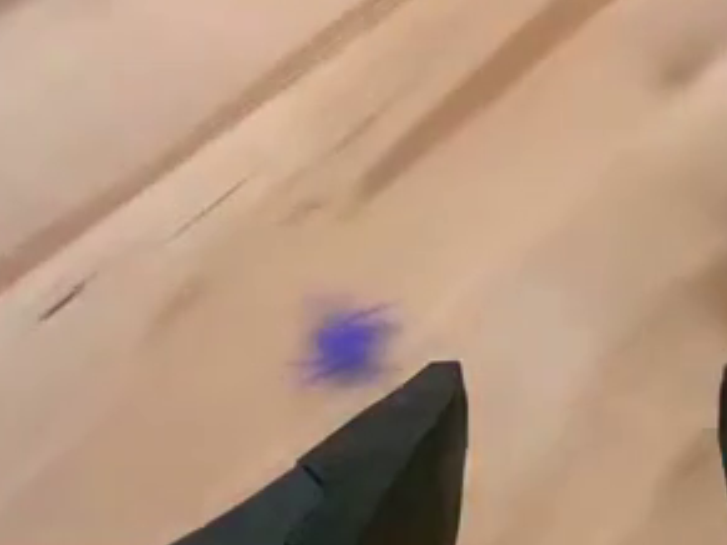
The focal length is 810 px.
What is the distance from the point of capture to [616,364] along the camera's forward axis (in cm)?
26.8

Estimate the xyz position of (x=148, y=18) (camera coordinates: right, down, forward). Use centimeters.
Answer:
(-6.5, -7.9, 26.6)

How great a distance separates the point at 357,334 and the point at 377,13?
0.361 feet

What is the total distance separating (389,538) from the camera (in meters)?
0.067

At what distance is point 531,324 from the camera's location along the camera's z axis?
266mm

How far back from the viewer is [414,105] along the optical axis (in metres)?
0.274

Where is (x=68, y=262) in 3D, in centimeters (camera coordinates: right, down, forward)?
(-8.1, -0.3, 24.9)

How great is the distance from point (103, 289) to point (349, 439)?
0.182 m

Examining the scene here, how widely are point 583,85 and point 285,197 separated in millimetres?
116

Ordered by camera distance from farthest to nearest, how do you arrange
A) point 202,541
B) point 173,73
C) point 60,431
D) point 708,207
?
point 708,207 → point 173,73 → point 60,431 → point 202,541

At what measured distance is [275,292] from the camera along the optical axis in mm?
256

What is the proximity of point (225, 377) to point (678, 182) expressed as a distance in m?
0.172

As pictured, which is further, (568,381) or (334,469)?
(568,381)

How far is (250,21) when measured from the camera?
0.271 meters

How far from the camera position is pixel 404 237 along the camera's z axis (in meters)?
0.265

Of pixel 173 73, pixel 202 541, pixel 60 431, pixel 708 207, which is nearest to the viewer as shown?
pixel 202 541

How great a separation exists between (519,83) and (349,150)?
0.218ft

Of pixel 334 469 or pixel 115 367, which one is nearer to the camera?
pixel 334 469

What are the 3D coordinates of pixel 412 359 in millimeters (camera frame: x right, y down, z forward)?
(16, 28, 258)

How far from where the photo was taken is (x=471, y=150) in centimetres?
27.4

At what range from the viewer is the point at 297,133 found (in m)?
0.266

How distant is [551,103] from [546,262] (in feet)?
0.193

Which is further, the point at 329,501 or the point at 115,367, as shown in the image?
the point at 115,367
